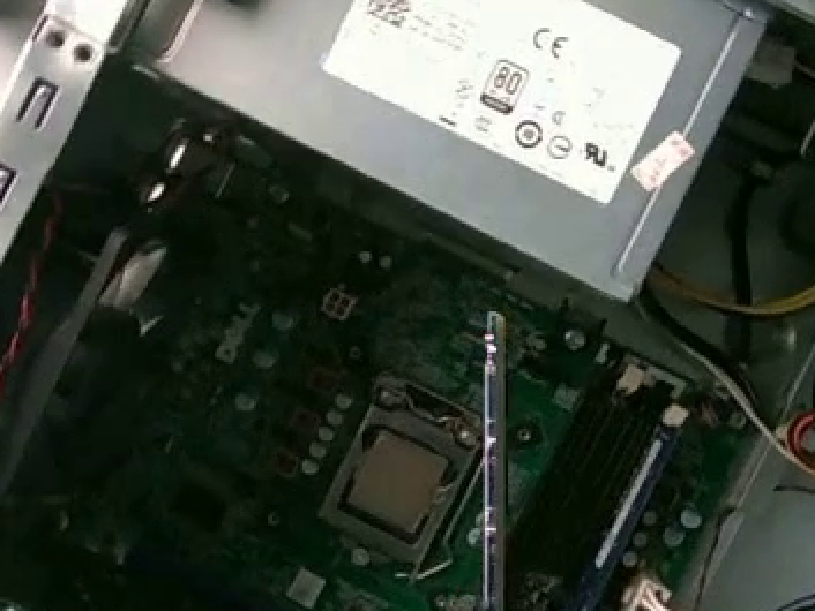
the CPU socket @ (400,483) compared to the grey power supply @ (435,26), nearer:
grey power supply
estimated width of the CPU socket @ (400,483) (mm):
46
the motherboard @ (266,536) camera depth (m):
0.367
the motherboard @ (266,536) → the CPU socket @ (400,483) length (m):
0.059
